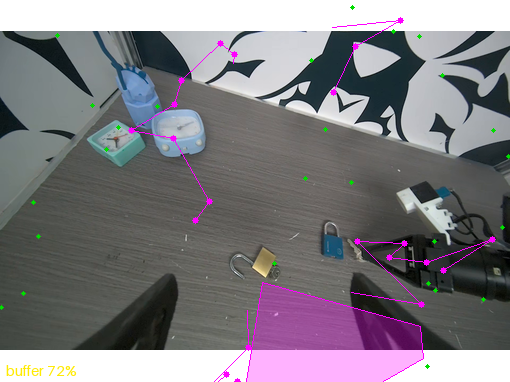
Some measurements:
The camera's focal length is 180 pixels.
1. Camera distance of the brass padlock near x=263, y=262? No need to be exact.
11in.
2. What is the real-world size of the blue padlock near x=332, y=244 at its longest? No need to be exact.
3in.
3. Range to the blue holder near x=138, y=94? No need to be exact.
12in.
